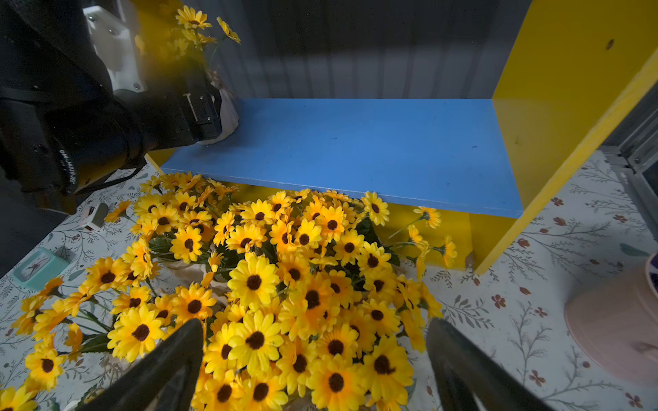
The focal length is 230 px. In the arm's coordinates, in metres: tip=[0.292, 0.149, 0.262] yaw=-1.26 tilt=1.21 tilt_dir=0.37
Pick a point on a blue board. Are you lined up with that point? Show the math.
Blue board: pixel (421, 151)
Spot straight below the gripper: (339, 372)
Offset right in the image ≈ 0.120 m
Offset up in the image ≈ 0.226 m
Image right, in the arm's axes = (cos(yaw), sin(yaw)) = (cos(-1.26), sin(-1.26)) = (0.306, -0.952)
Image up, in the arm's axes = (-sin(yaw), cos(yaw)) = (0.952, 0.306)
Move = offset right × image right + offset up × image up = 0.120 × (0.306, -0.952) + 0.226 × (0.952, 0.306) = (0.252, -0.045) m
New position = tip + move = (0.292, 0.149) + (0.252, -0.045) = (0.544, 0.104) m
Distance to move = √(0.252² + (-0.045)²) = 0.256 m
Lined up (within 0.02 m)? 0.256 ≥ 0.02, so no
